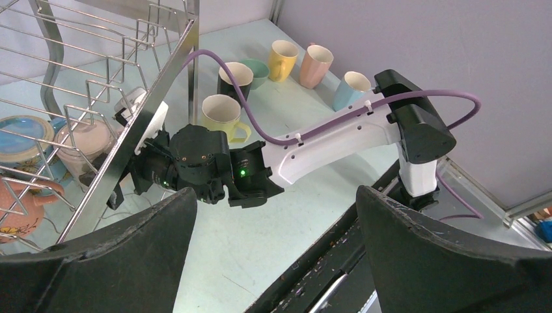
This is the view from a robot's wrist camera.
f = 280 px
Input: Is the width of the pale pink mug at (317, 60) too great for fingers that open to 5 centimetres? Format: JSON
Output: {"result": true}
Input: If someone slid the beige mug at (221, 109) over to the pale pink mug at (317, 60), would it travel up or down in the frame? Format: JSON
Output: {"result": "up"}
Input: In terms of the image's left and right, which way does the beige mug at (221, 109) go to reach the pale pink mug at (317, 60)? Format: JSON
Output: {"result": "right"}
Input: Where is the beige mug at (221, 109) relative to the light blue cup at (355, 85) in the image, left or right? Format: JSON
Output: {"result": "left"}
